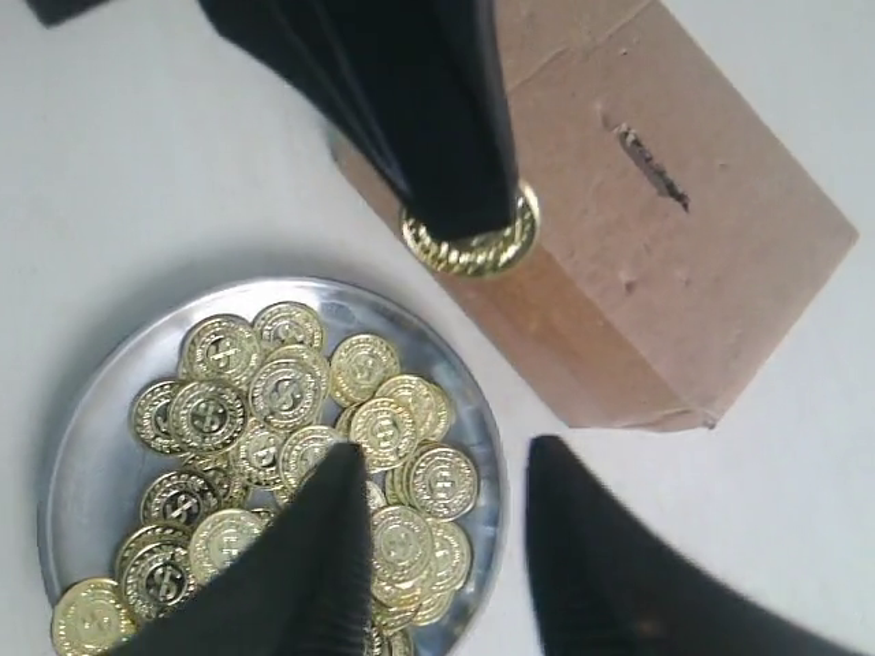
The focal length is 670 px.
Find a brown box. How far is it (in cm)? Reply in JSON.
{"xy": [648, 304], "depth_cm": 27.1}
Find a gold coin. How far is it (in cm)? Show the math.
Location: (384, 429)
Edges: (366, 402), (401, 462)
Apparent span = √((401 - 366)² + (462 - 402)²) = 69 px
Physical span ≈ 3.4 cm
Distance = focal length · physical span / apparent span = 670 · 3.4 / 69 = 33.0 cm
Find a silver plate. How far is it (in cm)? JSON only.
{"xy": [101, 470], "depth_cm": 28.8}
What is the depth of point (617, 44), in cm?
29.2
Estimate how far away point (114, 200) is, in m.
0.32
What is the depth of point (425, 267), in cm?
35.5
